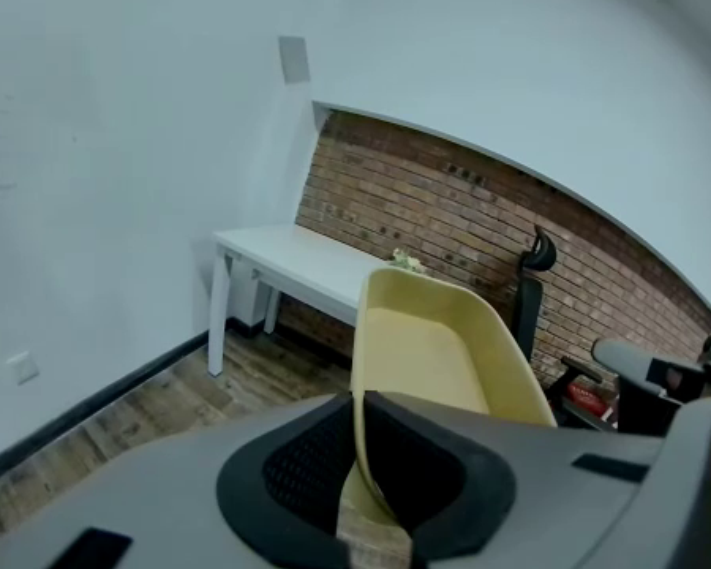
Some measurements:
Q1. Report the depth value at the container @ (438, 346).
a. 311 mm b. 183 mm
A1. b

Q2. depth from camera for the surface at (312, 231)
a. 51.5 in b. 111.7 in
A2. a

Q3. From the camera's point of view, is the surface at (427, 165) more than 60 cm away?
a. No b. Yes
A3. b

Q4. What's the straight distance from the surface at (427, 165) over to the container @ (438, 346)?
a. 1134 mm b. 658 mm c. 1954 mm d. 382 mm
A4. a

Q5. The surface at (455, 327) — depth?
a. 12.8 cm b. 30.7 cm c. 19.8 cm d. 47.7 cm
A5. c

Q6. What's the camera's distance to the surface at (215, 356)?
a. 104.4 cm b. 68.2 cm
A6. a

